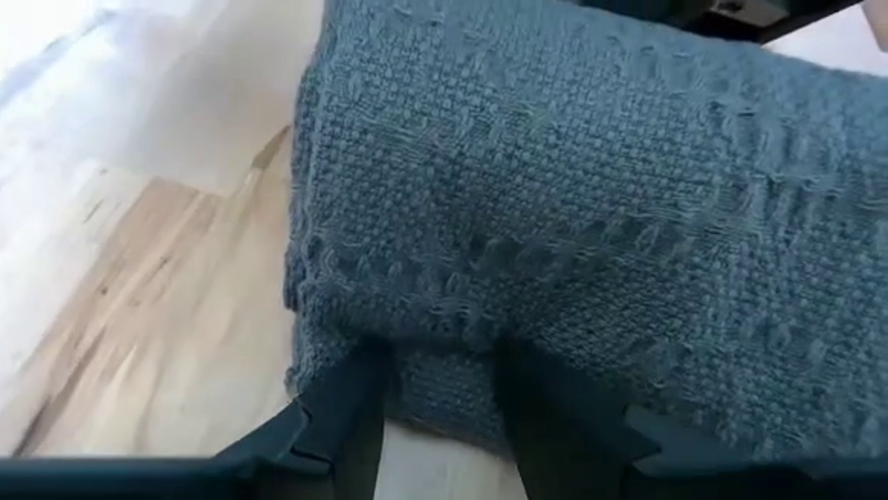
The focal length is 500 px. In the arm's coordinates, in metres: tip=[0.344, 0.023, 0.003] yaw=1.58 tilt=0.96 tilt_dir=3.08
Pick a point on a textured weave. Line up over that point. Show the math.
Textured weave: at (590, 181)
Where the gripper would land: (449, 366)
Error right in the picture ≈ 0.018 m
Error up in the picture ≈ 0.017 m
Picture right, in the arm's axes = (cos(yaw), sin(yaw)) = (cos(1.58), sin(1.58)) = (-0.009, 1.000)
Picture up, in the arm's axes = (-sin(yaw), cos(yaw)) = (-1.000, -0.009)
Move = error right * picture right + error up * picture up = 0.018 * (-0.009, 1.000) + 0.017 * (-1.000, -0.009) = (-0.017, 0.018) m
New position = tip + move = (0.344, 0.023) + (-0.017, 0.018) = (0.327, 0.041) m
Distance to move = sqrt((-0.017)^2 + 0.018^2) = 0.025 m
Lined up before the move (within 0.02 m)? 0.025 >= 0.02, so no
